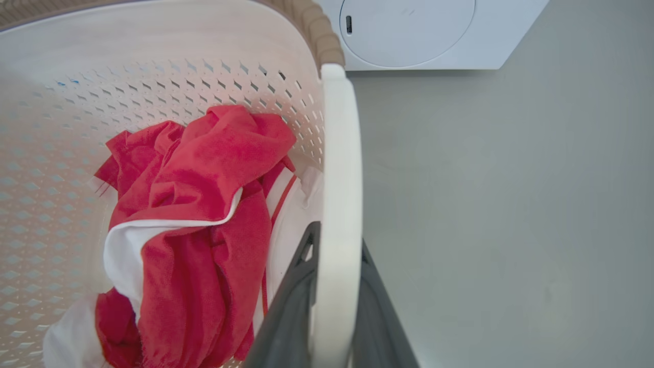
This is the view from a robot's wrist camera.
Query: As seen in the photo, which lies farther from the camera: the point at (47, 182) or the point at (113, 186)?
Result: point at (113, 186)
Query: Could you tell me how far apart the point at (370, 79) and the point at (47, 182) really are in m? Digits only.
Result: 0.265
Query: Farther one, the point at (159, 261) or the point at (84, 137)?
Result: point at (84, 137)
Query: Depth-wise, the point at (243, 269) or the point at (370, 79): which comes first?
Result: point at (243, 269)
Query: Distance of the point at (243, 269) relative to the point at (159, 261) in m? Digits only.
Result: 0.041
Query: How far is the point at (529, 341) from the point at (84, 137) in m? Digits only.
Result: 0.362
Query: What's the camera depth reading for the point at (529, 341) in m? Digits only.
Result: 0.173
